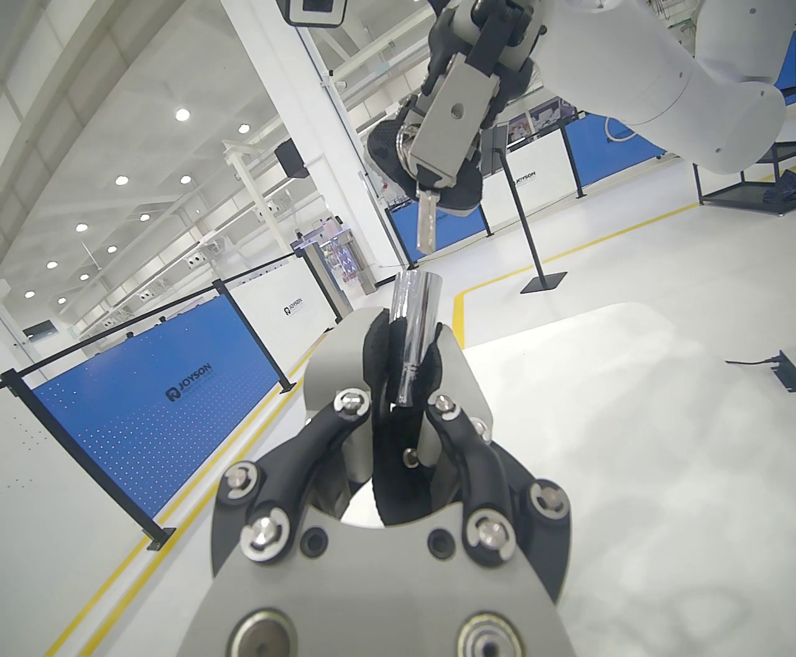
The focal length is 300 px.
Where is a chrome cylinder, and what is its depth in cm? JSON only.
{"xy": [415, 297], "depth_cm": 11.3}
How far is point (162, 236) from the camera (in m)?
6.10
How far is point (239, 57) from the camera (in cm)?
415.0
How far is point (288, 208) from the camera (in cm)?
576.0
